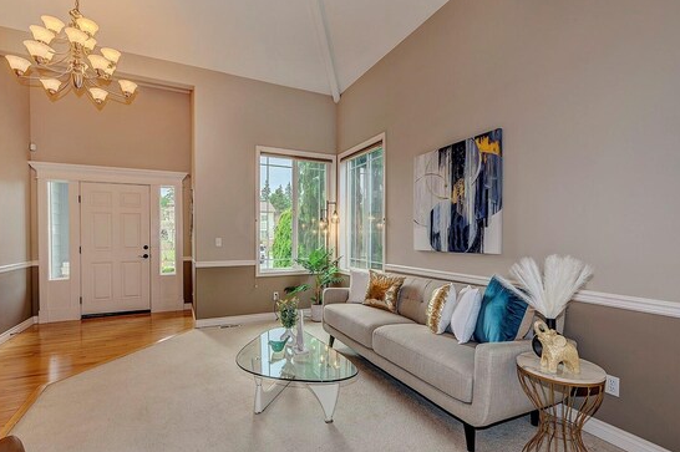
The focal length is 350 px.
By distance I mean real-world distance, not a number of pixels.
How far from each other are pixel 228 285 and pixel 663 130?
4.59 m

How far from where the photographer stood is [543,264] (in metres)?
2.55

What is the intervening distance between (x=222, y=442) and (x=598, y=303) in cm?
251

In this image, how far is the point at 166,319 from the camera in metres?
5.00

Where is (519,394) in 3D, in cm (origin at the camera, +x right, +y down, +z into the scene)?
(107, 100, 210)

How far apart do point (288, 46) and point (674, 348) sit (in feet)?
15.8

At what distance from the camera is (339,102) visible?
5501mm

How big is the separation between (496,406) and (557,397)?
53 cm

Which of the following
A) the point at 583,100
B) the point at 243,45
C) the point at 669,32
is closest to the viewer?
the point at 669,32

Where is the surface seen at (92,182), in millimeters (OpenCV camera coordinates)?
(-3710, -647, 5012)

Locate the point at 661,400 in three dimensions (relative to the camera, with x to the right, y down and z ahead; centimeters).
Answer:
(177, 96, 197)

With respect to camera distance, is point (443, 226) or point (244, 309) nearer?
point (443, 226)

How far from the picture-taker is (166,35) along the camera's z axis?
13.8ft

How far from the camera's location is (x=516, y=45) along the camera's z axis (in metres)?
2.79

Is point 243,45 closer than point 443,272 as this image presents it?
No

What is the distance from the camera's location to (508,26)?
285 centimetres

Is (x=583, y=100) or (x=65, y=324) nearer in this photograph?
(x=583, y=100)

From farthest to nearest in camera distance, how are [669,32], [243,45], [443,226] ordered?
1. [243,45]
2. [443,226]
3. [669,32]

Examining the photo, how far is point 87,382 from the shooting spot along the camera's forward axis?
2842mm

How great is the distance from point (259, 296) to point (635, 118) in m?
4.43

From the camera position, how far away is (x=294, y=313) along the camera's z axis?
2.63 meters

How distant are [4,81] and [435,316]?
5.53 m

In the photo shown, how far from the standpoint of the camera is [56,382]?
2826 millimetres
